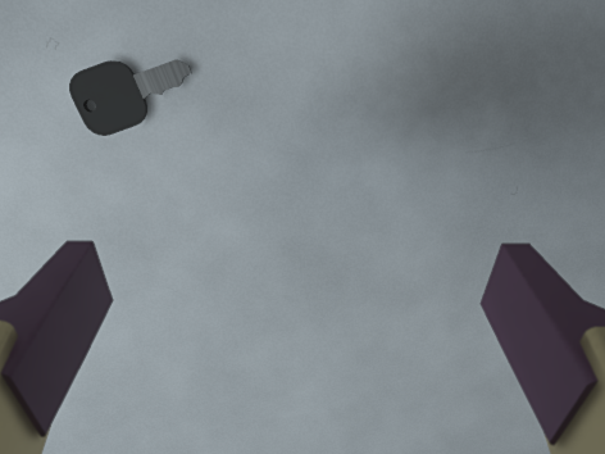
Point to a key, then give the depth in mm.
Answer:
[121,92], 139 mm

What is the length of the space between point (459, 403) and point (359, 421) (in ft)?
0.153

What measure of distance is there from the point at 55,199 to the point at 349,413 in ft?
0.499

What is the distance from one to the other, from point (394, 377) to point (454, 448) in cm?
5.4

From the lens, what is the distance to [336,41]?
0.144m

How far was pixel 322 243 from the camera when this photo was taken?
167 mm

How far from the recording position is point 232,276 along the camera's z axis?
16.8 cm

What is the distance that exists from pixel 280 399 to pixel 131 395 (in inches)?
2.52

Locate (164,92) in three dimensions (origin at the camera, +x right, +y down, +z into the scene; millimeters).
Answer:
(-47, -46, 143)

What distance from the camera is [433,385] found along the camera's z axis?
196mm

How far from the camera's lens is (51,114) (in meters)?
0.142

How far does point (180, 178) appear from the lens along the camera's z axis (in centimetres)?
15.3

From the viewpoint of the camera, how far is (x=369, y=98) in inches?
5.95

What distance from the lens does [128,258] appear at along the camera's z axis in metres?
0.161

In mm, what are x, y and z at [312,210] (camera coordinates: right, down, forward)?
(3, -6, 162)
